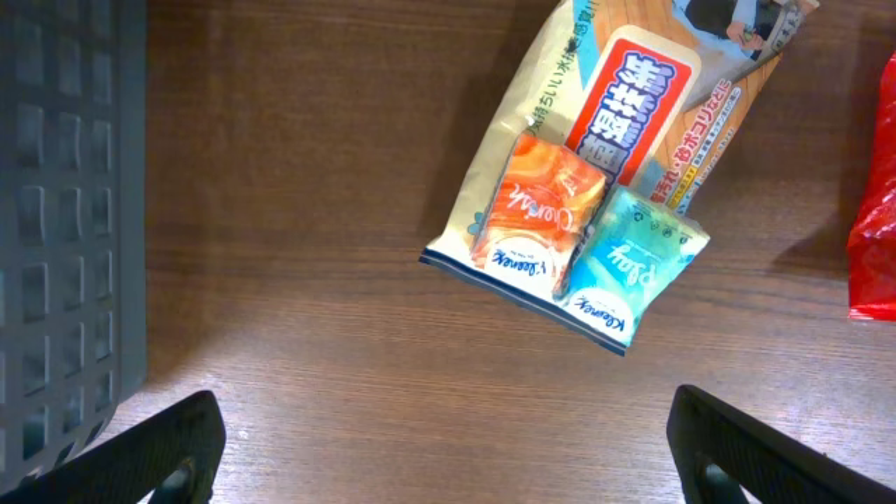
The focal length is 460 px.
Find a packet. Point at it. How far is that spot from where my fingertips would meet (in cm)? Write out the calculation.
Where the fingertips would meet: at (444, 413), depth ≈ 9.5 cm
Packet: at (646, 242), depth ≈ 22.9 cm
Forward = object depth - fingertip depth = 22.9 - 9.5 = 13.4 cm
Right of the fingertips ≈ 10.0 cm
Down from the fingertips ≈ -3.9 cm
Distance = √(forward² + right² + down²) = √(13.4² + 10.0² + (-3.9)²) = 17.2 cm
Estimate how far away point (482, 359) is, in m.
0.30
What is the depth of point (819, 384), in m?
0.29
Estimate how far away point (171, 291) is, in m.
0.31
